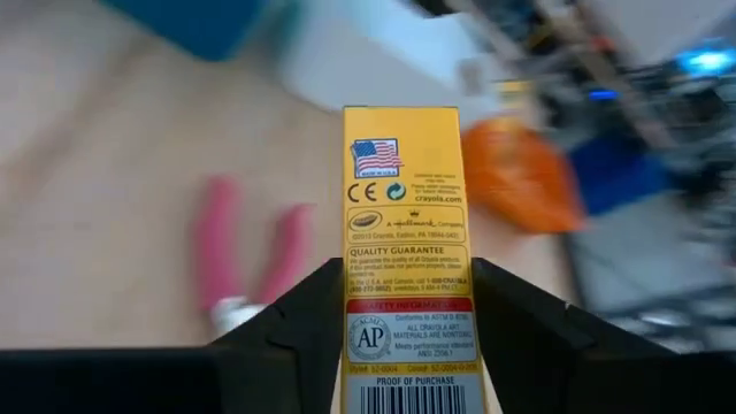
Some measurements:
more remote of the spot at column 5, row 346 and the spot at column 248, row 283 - the spot at column 248, row 283
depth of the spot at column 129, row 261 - 0.18 m
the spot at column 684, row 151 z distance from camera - 4.40 m
